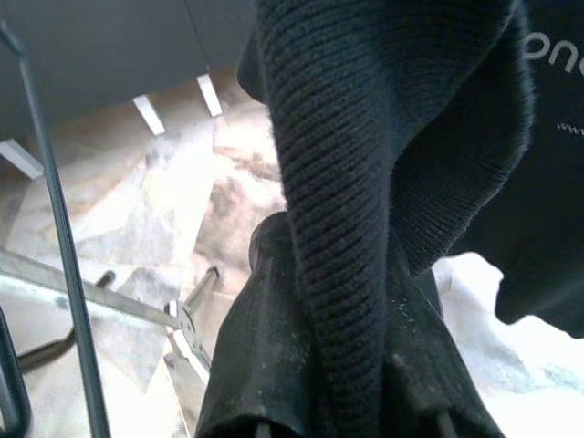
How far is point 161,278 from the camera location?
89.3 cm

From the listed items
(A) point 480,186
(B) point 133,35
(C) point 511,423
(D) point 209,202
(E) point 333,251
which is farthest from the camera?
(D) point 209,202

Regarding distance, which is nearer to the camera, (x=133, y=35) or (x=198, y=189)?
(x=133, y=35)

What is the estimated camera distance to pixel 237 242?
0.91m

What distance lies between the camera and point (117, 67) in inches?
33.42

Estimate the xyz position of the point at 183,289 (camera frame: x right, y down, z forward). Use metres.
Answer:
(-0.258, 0.164, 0.868)

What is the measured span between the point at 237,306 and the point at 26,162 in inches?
48.39

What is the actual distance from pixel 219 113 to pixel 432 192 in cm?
116.0

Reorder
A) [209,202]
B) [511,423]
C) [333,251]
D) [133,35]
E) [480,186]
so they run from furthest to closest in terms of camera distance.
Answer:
1. [209,202]
2. [133,35]
3. [511,423]
4. [480,186]
5. [333,251]

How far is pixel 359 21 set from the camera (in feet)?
0.18

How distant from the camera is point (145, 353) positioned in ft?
2.60

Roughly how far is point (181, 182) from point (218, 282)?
13.52 inches

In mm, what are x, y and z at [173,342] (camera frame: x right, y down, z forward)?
(-157, 161, 482)

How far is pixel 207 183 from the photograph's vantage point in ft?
3.37

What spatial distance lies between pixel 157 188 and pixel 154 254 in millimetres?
212

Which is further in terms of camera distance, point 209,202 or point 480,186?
point 209,202

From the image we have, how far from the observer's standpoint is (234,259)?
0.89 meters

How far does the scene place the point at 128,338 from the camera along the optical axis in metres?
0.82

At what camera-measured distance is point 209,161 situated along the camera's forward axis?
1072 mm

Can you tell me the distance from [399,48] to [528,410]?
791 mm

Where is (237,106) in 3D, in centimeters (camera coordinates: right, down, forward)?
(-17.8, -36.8, 118.0)

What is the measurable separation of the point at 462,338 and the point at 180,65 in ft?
2.89
